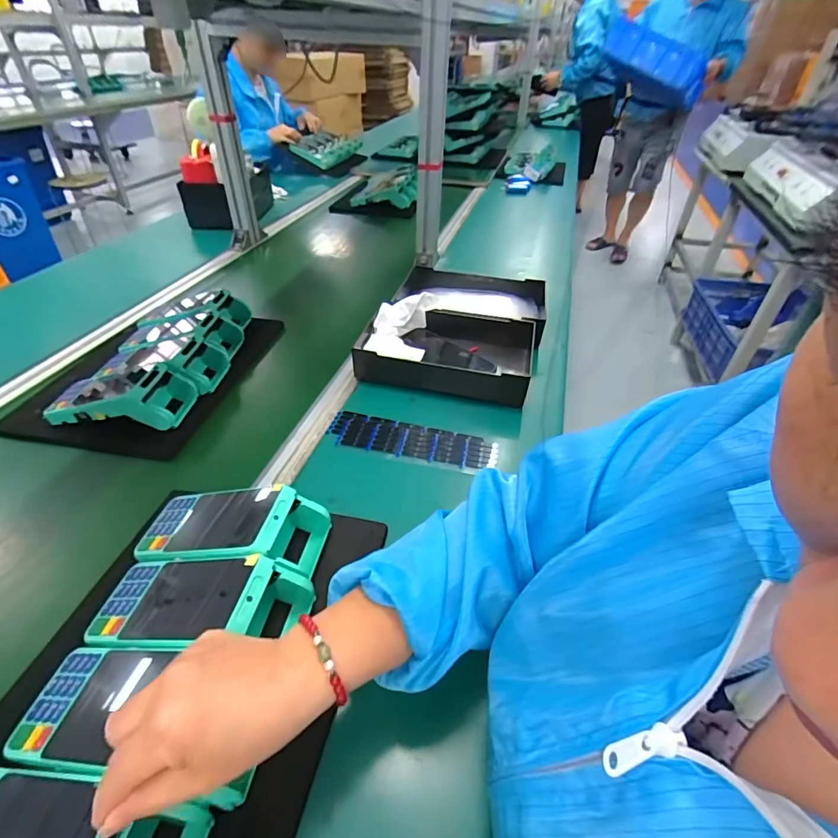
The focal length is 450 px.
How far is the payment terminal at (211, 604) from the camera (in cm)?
36.8
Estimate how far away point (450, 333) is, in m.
0.715
